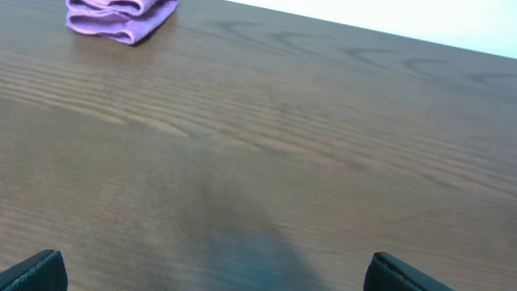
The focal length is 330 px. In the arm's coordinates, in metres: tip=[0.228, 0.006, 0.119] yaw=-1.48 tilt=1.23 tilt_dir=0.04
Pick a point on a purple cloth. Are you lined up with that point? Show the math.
Purple cloth: at (122, 1)
Where the gripper would land, going straight down: below the image
Offset right in the image ~ -0.105 m
Offset up in the image ~ 0.373 m
Image right, in the arm's axes = (cos(yaw), sin(yaw)) = (cos(-1.48), sin(-1.48)) = (0.091, -0.996)
Image up, in the arm's axes = (-sin(yaw), cos(yaw)) = (0.996, 0.091)
Move = offset right * image right + offset up * image up = -0.105 * (0.091, -0.996) + 0.373 * (0.996, 0.091) = (0.362, 0.139) m
New position = tip + move = (0.228, 0.006) + (0.362, 0.139) = (0.590, 0.145) m
Distance to move = sqrt(0.362**2 + 0.139**2) = 0.388 m
Lined up (within 0.02 m)? 0.388 >= 0.02, so no
